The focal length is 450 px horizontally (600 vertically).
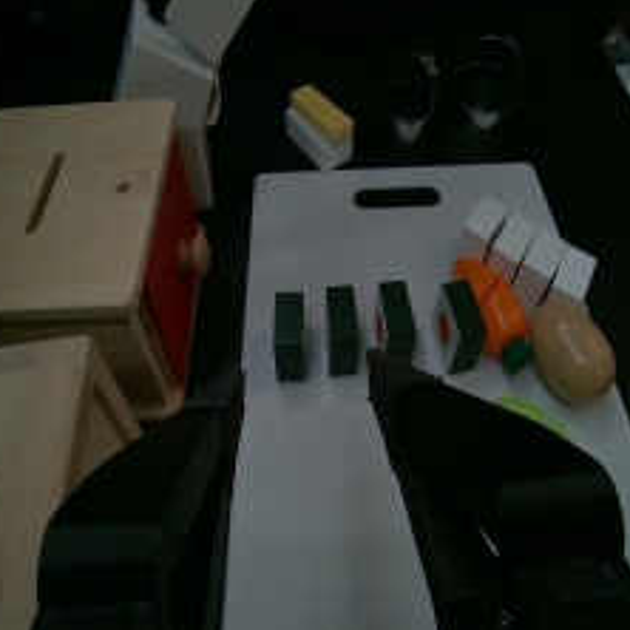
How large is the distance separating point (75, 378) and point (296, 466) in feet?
0.516

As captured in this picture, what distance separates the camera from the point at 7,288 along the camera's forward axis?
241mm

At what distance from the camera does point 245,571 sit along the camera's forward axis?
272mm

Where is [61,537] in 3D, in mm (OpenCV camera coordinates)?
(-41, 27, 69)

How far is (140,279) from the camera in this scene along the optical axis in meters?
0.248

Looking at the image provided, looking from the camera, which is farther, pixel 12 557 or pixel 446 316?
pixel 446 316

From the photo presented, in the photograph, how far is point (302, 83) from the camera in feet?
1.714

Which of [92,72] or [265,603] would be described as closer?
[265,603]

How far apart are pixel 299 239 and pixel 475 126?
0.223 m

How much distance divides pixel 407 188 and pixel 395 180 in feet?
0.045

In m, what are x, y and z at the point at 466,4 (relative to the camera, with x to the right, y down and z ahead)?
(0.209, -0.321, 0.611)

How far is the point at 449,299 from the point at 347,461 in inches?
4.40

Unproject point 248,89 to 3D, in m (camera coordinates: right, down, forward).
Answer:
(-0.079, -0.200, 0.520)

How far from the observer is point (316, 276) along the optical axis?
0.383m

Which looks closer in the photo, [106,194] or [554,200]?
[106,194]

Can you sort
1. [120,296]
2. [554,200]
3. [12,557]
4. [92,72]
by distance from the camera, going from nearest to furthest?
1. [12,557]
2. [120,296]
3. [554,200]
4. [92,72]

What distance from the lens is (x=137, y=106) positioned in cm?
32.3

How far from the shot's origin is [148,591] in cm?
6.8

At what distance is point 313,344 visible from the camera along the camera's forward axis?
35.0cm

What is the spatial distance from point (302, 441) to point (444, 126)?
312 mm

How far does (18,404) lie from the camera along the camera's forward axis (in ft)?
0.599

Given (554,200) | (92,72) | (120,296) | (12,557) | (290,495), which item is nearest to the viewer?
(12,557)

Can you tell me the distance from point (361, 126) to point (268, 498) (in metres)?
0.319
